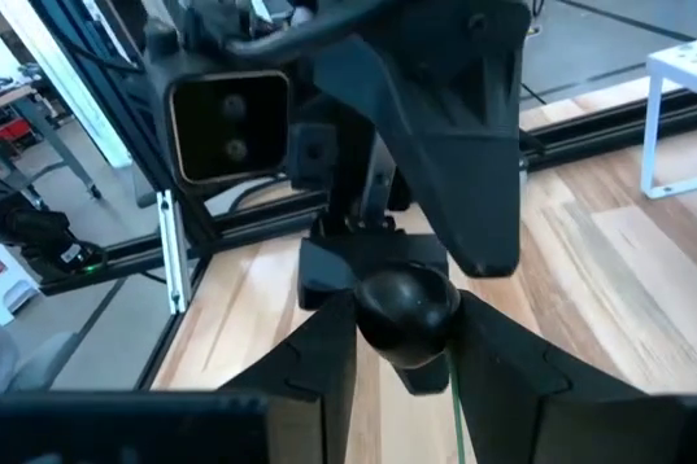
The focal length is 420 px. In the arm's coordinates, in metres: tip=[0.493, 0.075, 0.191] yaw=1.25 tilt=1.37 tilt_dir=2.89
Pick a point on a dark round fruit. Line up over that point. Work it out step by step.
Dark round fruit: pixel (405, 305)
Going straight down, the gripper lands at: (405, 305)
Gap right in the image ~ 0.002 m
Gap up in the image ~ -0.013 m
Image right, in the arm's axes = (cos(yaw), sin(yaw)) = (cos(1.25), sin(1.25)) = (0.315, 0.949)
Image up, in the arm's axes = (-sin(yaw), cos(yaw)) = (-0.949, 0.315)
Move = gap right * image right + gap up * image up = 0.002 * (0.315, 0.949) + (-0.013) * (-0.949, 0.315) = (0.013, -0.002) m
Goal = tip + move = (0.493, 0.075) + (0.013, -0.002) = (0.506, 0.073) m
Length of the move = sqrt(0.013**2 + (-0.002)**2) = 0.013 m
Lined up already (within 0.02 m)? 0.013 < 0.02, so yes
